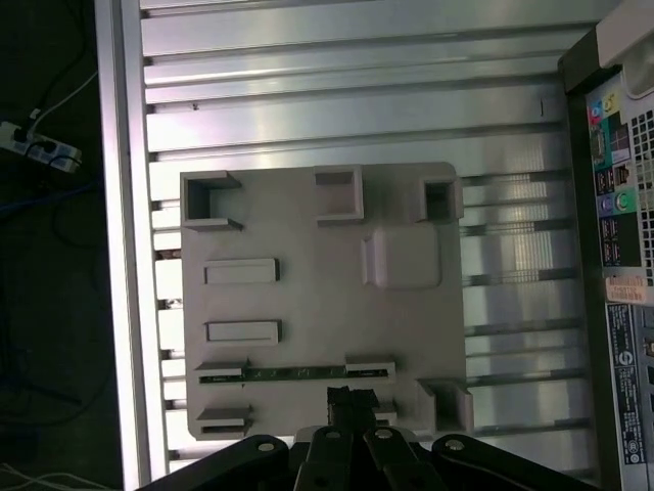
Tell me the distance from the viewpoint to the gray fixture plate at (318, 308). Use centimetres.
Somewhere near 31.3 centimetres.
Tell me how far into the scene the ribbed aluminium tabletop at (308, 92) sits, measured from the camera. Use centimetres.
About 32.7 centimetres from the camera.
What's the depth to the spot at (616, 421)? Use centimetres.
I'd say 30.0 centimetres.
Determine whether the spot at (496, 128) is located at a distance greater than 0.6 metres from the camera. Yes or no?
no
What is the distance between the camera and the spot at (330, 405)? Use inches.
Around 6.0 inches.
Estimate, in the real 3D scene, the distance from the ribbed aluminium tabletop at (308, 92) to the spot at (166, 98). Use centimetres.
Estimated: 11.6 centimetres.
